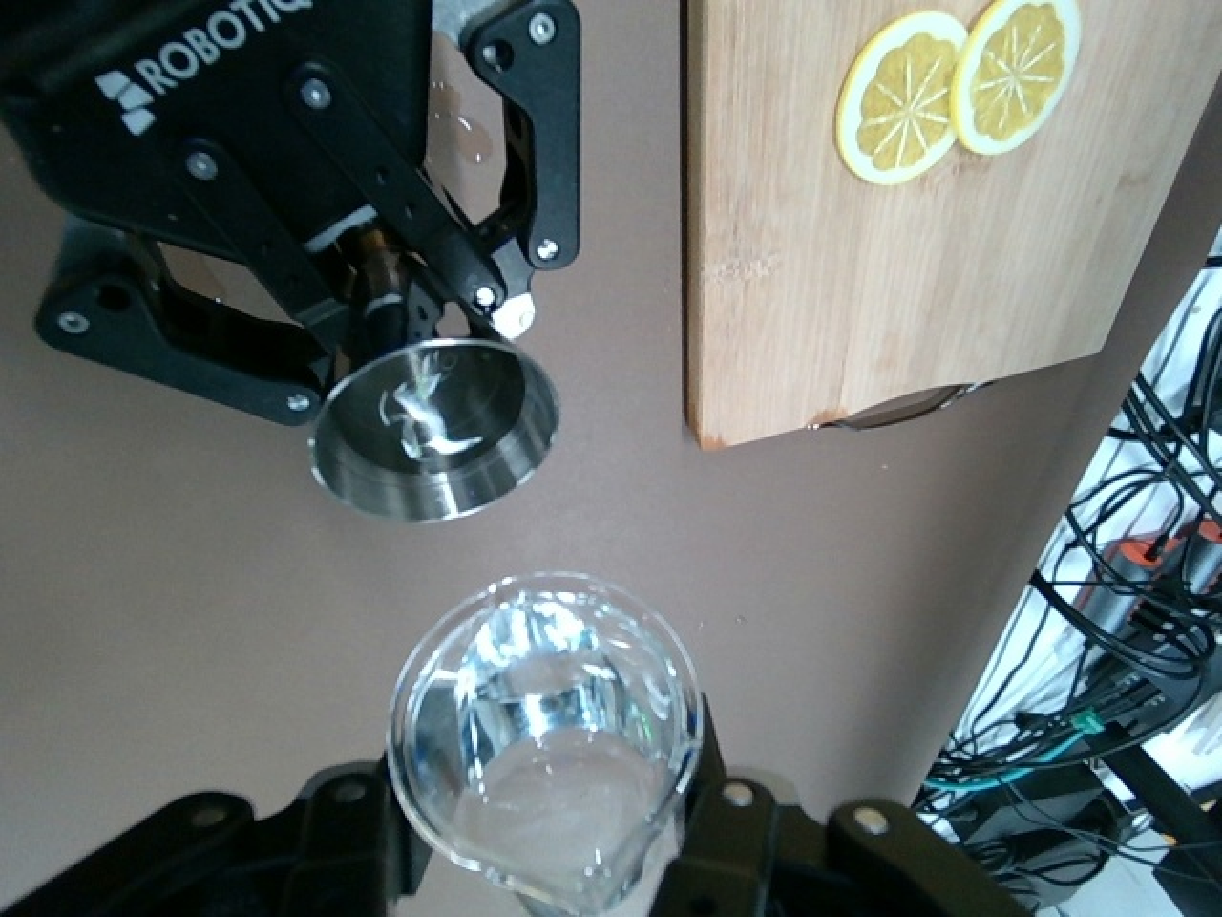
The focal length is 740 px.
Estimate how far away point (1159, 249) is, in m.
0.388
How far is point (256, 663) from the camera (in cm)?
37.0
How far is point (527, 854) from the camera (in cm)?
14.5
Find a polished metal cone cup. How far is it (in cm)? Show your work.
Position in the image: (443, 421)
Opposite edges: (316, 429), (556, 429)
Span in pixels = 556 - 316 = 240 px
True span ≈ 5.0 cm
Depth = focal length · true span / span in pixels = 740 · 5.0 / 240 = 15.4 cm
